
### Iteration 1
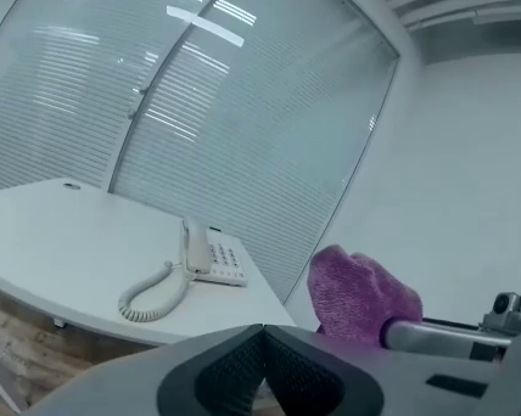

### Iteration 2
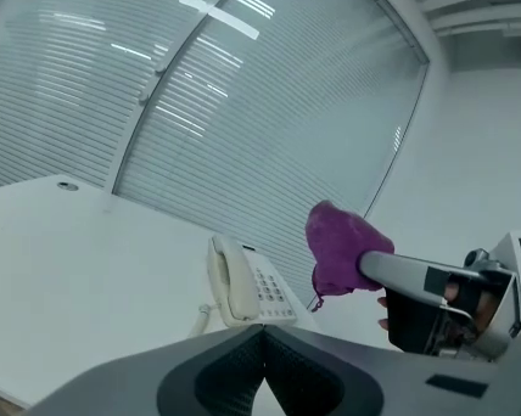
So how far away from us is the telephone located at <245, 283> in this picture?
Maybe 11.4 inches.

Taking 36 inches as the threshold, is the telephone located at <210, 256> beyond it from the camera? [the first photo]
no

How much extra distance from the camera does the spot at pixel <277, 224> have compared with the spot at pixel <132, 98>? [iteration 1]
Roughly 13.9 inches farther from the camera.

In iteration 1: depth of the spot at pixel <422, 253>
It's 26.8 inches away.

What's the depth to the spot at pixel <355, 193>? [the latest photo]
35.1 inches or so.

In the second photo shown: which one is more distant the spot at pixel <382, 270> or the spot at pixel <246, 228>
The spot at pixel <246, 228>, I'd say.

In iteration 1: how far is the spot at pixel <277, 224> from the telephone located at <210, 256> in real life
approx 23.6 inches

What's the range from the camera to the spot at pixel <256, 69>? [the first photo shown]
The camera is 29.7 inches from the spot at pixel <256, 69>.

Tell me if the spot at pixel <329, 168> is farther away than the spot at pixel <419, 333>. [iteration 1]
yes

